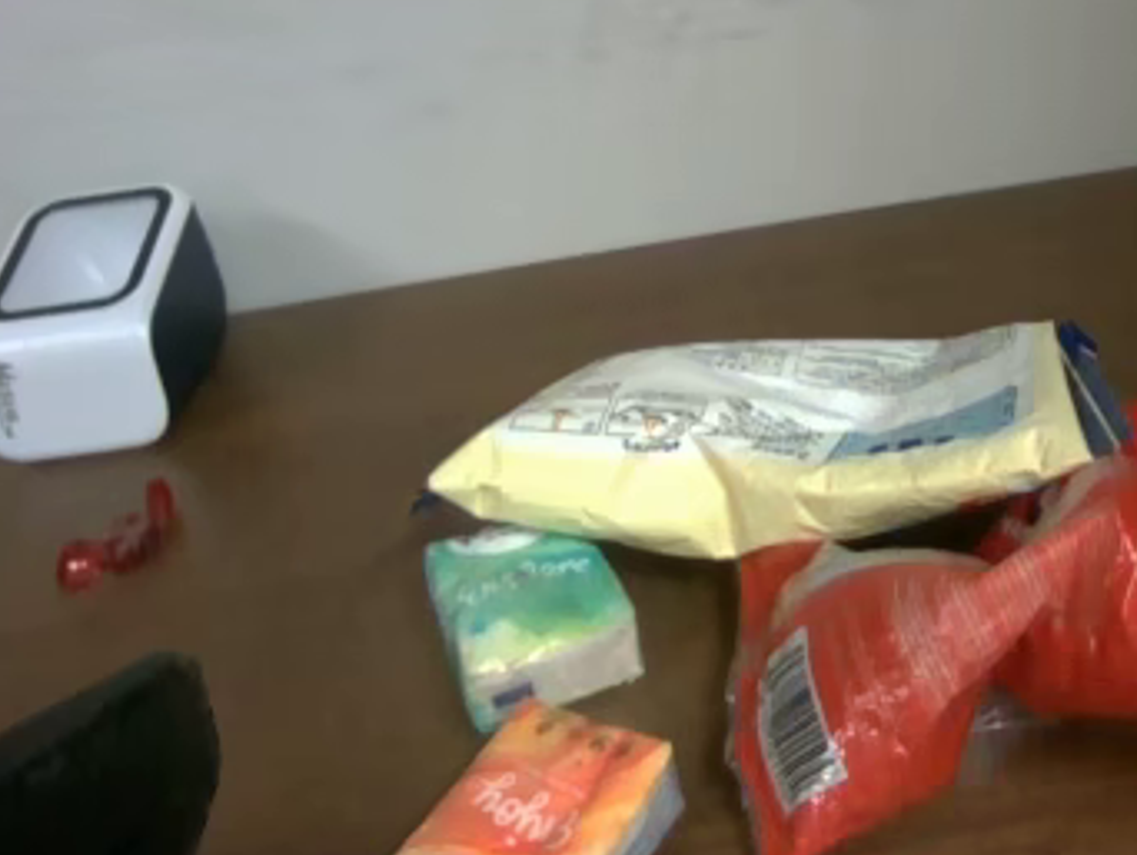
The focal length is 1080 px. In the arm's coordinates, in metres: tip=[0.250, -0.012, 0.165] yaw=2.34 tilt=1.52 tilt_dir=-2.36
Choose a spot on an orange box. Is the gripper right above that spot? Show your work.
Orange box: at (546, 830)
Spot straight below the gripper: below the image
Offset right in the image ≈ -0.066 m
Offset up in the image ≈ 0.103 m
Image right, in the arm's axes = (cos(yaw), sin(yaw)) = (cos(2.34), sin(2.34)) = (-0.696, 0.718)
Image up, in the arm's axes = (-sin(yaw), cos(yaw)) = (-0.718, -0.696)
Move = offset right × image right + offset up × image up = -0.066 × (-0.696, 0.718) + 0.103 × (-0.718, -0.696) = (-0.028, -0.119) m
Goal = tip + move = (0.250, -0.012) + (-0.028, -0.119) = (0.222, -0.131) m
Length of the move = √((-0.028)² + (-0.119)²) = 0.122 m
Lined up (within 0.02 m)? 0.122 ≥ 0.02, so no
